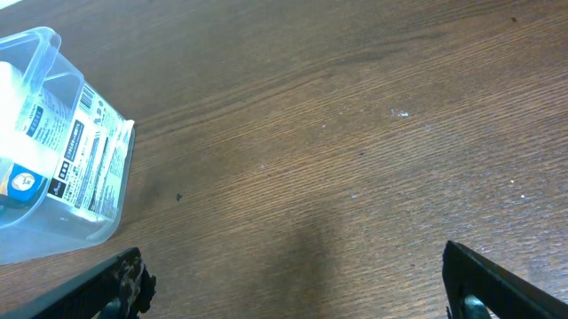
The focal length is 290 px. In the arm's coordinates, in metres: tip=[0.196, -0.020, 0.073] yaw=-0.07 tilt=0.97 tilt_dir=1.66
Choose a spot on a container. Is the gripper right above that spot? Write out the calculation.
Container: at (66, 134)
Where the gripper would land: (315, 289)
Gap right in the picture ≈ -0.143 m
Gap up in the picture ≈ 0.084 m
Picture right, in the arm's axes = (cos(yaw), sin(yaw)) = (cos(-0.07), sin(-0.07)) = (0.998, -0.070)
Picture up, in the arm's axes = (-sin(yaw), cos(yaw)) = (0.070, 0.998)
Move = gap right · picture right + gap up · picture up = -0.143 · (0.998, -0.070) + 0.084 · (0.070, 0.998) = (-0.137, 0.094) m
New position = tip + move = (0.196, -0.020) + (-0.137, 0.094) = (0.059, 0.074) m
Distance to move = √((-0.137)² + 0.094²) = 0.166 m
Lined up (within 0.02 m)? 0.166 ≥ 0.02, so no
